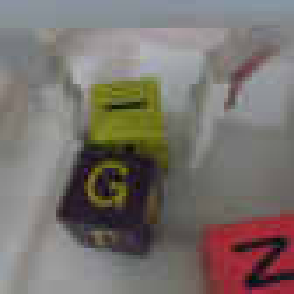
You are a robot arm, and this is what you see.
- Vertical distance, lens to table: 18.0cm
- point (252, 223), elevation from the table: 3.8cm
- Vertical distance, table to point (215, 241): 3.8cm
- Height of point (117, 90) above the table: 3.6cm
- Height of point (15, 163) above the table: 0.0cm
